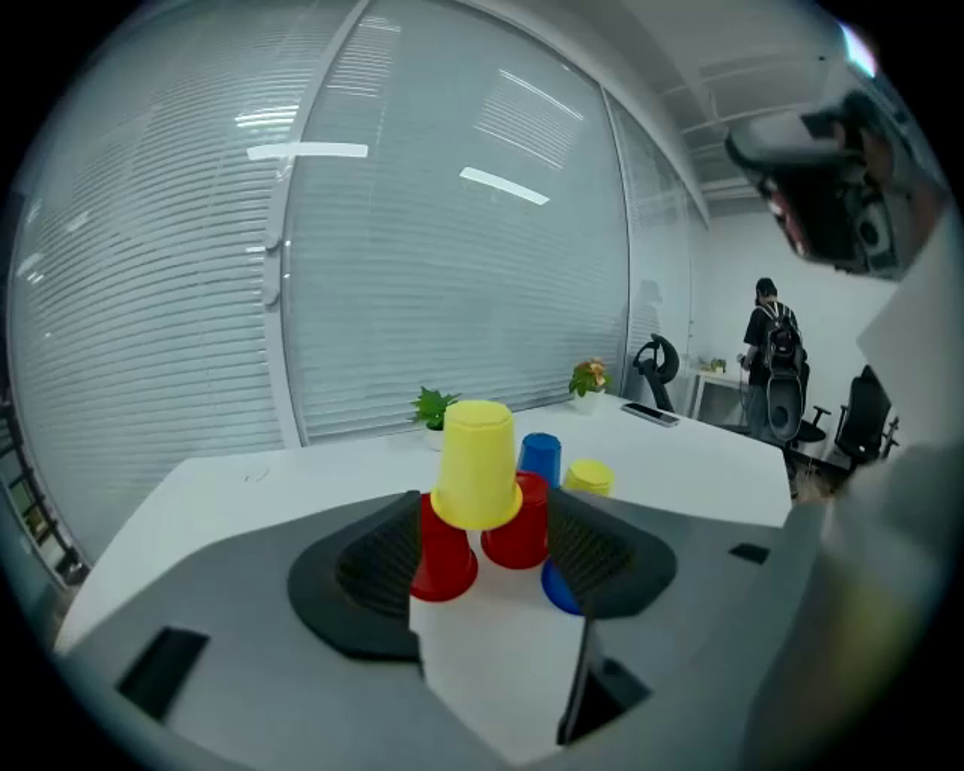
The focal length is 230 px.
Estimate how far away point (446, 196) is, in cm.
41.2
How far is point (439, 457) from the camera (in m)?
0.377
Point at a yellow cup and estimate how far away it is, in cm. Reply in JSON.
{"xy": [476, 494], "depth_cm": 14.4}
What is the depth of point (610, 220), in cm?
65.8
